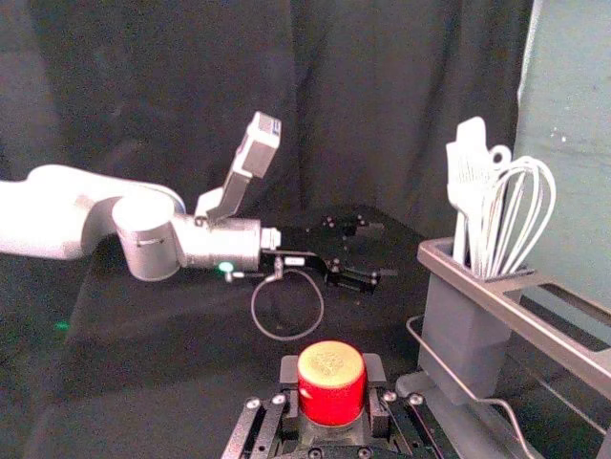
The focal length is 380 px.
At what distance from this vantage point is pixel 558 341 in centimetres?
20.3

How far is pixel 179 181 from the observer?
0.791m

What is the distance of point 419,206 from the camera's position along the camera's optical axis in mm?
953

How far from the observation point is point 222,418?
0.345 meters

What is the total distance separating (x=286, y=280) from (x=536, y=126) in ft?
2.142

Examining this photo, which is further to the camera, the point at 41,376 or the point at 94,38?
the point at 41,376

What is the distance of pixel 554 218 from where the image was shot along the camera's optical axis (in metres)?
0.799

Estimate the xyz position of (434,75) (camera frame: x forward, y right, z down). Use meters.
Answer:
(0.823, 0.286, -0.342)

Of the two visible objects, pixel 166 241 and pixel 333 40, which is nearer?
pixel 166 241

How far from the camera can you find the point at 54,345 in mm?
858

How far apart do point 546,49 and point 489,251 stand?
0.714 metres

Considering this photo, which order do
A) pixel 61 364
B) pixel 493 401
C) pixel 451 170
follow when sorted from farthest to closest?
pixel 61 364 → pixel 451 170 → pixel 493 401

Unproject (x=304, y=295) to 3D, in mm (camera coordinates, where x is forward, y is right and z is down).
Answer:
(536, -1, 93)

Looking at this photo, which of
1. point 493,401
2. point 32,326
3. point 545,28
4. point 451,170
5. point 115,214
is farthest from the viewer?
point 32,326

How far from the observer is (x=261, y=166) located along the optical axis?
1.077 feet

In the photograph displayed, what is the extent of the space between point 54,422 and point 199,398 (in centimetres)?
12.7

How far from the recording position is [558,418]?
0.352m

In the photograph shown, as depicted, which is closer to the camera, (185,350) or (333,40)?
(185,350)

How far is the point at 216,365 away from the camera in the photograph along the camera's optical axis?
406 mm

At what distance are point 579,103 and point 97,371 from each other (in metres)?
0.908

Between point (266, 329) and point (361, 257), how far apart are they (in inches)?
9.95

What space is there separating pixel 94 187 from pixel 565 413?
527 millimetres

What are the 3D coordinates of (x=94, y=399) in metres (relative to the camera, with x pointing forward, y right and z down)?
(0.362, -0.205, 0.164)
